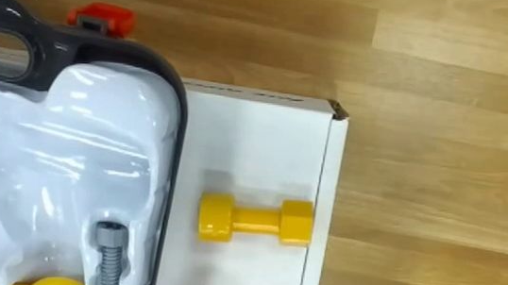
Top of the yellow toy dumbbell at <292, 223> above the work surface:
137mm
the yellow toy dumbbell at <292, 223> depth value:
408mm
